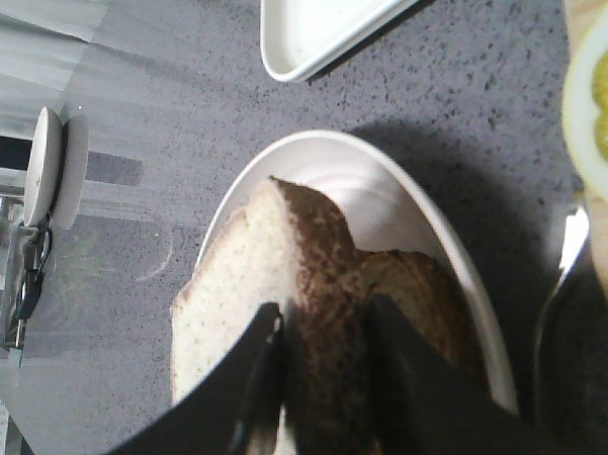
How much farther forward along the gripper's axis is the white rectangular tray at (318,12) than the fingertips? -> 166 millimetres
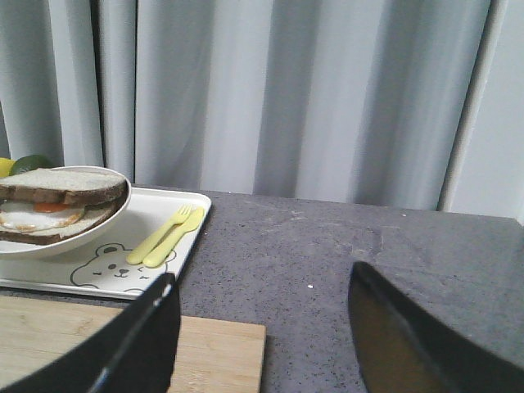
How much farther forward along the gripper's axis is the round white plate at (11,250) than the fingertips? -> 294 millimetres
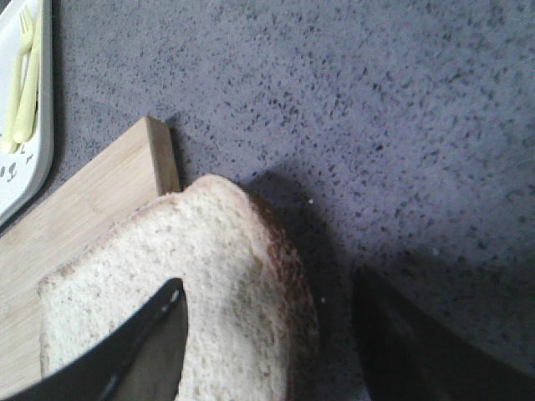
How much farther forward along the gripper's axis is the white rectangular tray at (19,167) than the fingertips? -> 231 millimetres
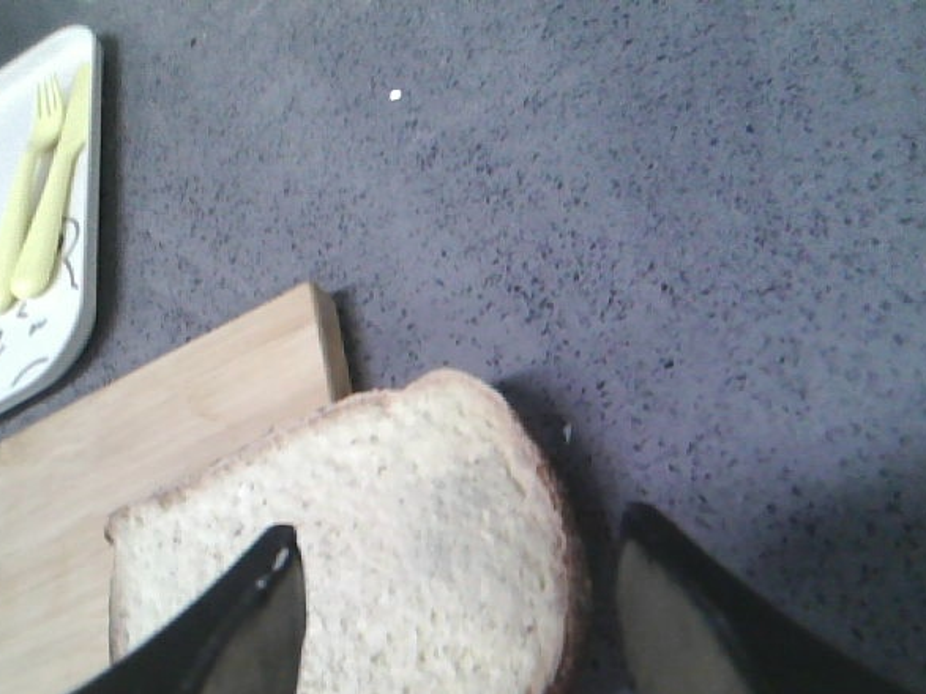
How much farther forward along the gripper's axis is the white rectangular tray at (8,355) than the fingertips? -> 249 millimetres
